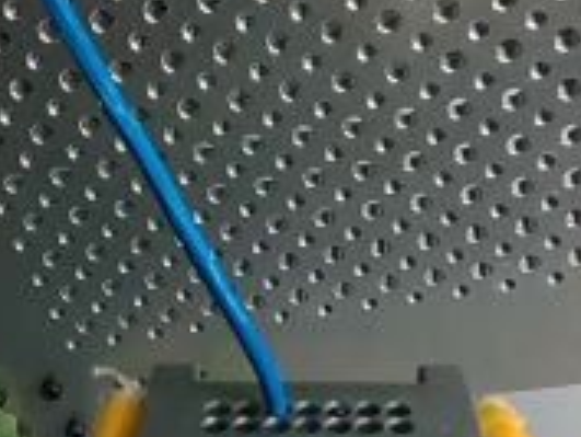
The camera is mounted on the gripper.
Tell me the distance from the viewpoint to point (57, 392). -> 18.9 in.
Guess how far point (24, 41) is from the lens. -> I'd say 14.4 in.
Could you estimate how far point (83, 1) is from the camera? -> It's roughly 14.0 in from the lens.
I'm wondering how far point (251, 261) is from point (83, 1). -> Looks like 5.1 in.
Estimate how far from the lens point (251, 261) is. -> Somewhere near 16.7 in.
